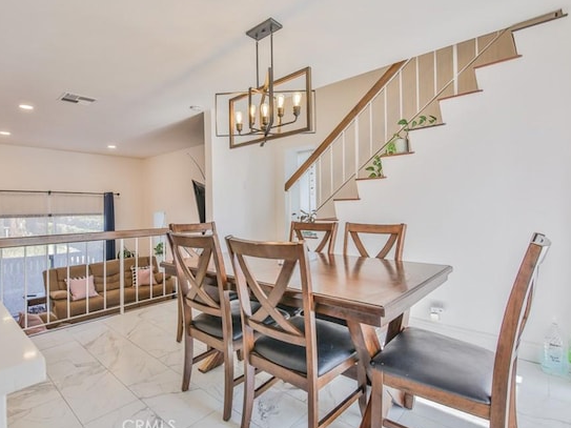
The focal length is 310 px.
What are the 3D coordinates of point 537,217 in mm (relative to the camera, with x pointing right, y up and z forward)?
(1829, -22, 2342)

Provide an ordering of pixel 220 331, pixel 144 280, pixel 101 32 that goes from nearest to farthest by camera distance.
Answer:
pixel 220 331
pixel 101 32
pixel 144 280

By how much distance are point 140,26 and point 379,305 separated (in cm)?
233

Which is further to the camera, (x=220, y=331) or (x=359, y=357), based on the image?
(x=220, y=331)

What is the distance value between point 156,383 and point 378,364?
4.94 feet

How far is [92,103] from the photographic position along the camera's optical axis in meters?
3.55

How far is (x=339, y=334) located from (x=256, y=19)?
204 centimetres

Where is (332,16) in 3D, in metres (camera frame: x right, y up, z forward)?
(0.31, 1.33, 2.10)

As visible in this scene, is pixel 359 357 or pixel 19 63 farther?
pixel 19 63

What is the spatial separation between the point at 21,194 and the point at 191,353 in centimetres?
566

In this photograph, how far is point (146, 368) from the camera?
2241mm

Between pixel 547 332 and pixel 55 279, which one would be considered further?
pixel 55 279

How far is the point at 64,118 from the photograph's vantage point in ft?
13.3

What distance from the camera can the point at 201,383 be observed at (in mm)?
2080

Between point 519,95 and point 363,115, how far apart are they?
6.44 feet

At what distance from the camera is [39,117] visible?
3.99 m

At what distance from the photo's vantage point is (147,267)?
20.6 feet

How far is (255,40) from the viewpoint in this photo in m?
2.33

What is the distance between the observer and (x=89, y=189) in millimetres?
6409

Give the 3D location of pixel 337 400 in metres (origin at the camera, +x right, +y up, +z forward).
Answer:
(0.31, -1.13, 1.93)

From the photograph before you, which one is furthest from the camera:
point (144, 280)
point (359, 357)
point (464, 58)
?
point (144, 280)

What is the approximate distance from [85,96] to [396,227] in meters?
3.45

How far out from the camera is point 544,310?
2.36m
